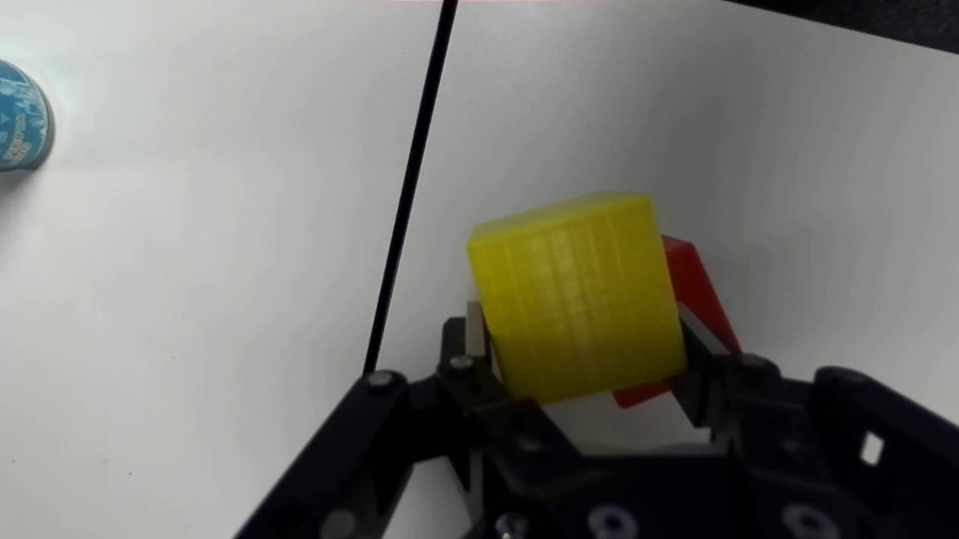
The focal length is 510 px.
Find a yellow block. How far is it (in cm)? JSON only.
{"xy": [573, 284], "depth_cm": 14.2}
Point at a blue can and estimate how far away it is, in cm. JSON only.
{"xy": [22, 115], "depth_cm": 28.5}
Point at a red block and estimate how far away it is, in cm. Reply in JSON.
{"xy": [697, 292], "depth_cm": 18.6}
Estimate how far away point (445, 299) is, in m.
0.298
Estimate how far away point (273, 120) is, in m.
0.293
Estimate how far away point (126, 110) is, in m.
0.301
